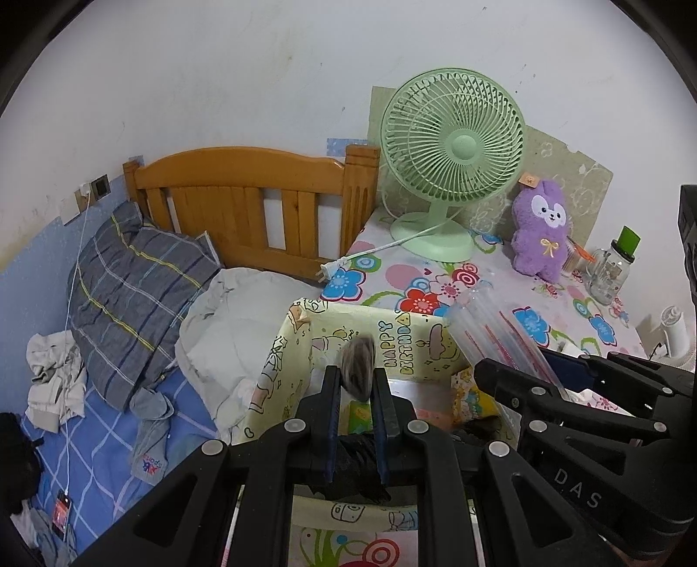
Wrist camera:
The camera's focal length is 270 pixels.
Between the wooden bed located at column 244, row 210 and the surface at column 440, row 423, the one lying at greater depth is the wooden bed located at column 244, row 210.
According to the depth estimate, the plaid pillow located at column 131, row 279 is 0.562 m from the camera.
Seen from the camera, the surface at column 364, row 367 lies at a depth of 0.111 m.
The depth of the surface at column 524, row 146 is 0.278 m.
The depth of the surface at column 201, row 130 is 0.556 m.
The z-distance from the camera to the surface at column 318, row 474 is 0.066 m.
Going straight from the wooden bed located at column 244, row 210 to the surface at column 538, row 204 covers 0.724 m.
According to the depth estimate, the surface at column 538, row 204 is 0.408 m from the camera.
